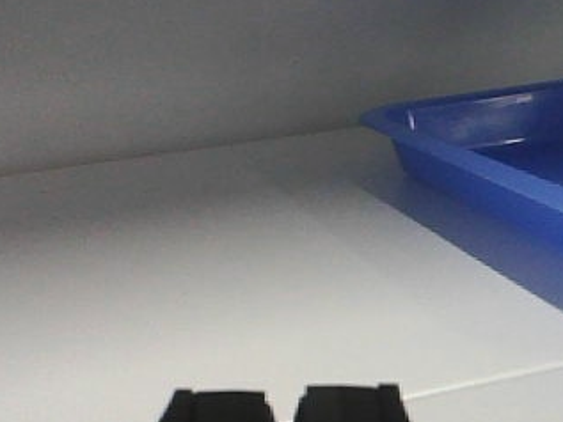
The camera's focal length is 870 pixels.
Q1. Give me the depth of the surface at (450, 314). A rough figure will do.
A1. It's roughly 28 centimeters from the lens.

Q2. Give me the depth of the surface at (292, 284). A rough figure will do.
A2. It's roughly 32 centimeters from the lens.

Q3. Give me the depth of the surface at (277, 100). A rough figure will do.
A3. It's roughly 58 centimeters from the lens.

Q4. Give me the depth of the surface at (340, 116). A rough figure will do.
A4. It's roughly 59 centimeters from the lens.

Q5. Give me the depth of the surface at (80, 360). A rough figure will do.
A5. It's roughly 27 centimeters from the lens.

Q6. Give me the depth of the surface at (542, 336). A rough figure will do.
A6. It's roughly 26 centimeters from the lens.

